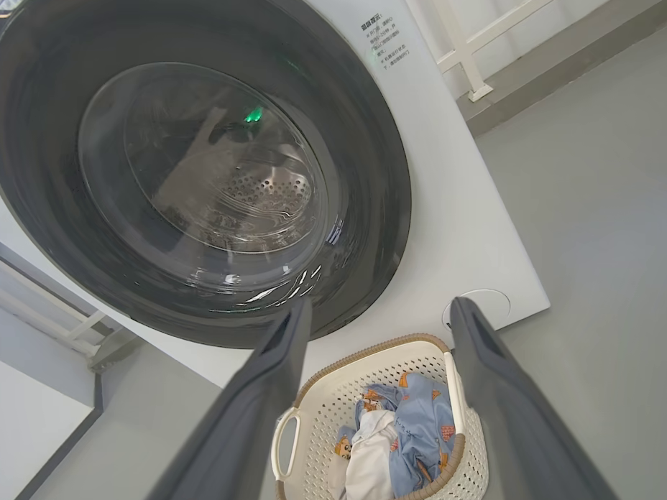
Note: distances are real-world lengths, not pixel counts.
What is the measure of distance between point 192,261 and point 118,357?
4.711 ft

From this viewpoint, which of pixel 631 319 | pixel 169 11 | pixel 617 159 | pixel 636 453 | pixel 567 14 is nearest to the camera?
pixel 169 11

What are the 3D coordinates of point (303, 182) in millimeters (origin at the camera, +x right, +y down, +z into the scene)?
(-38, -86, 458)

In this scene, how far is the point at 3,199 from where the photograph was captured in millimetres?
425

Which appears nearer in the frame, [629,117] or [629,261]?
[629,261]

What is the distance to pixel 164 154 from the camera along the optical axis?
0.45 m

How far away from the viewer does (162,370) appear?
4.284 feet

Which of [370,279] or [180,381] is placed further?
[180,381]

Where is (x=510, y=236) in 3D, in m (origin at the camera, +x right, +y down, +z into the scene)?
(0.230, -0.017, 0.448)

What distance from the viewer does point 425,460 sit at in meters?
0.43

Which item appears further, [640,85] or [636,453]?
[640,85]

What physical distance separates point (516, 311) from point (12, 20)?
2.210 ft

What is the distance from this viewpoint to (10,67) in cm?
34.2

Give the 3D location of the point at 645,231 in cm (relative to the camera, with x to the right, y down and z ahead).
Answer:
(50.6, -3.0, 53.0)

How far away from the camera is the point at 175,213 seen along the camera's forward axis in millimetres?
506

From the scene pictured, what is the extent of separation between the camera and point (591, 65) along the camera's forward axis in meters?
0.98

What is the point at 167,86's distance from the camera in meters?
0.38

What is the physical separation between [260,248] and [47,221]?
0.25 m

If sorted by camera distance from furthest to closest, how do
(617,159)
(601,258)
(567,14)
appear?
1. (567,14)
2. (617,159)
3. (601,258)

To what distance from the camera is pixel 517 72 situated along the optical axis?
3.641 ft

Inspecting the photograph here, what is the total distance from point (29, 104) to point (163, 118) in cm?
12.1

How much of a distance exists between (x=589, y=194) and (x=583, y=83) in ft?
1.70

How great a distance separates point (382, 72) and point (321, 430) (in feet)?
1.72
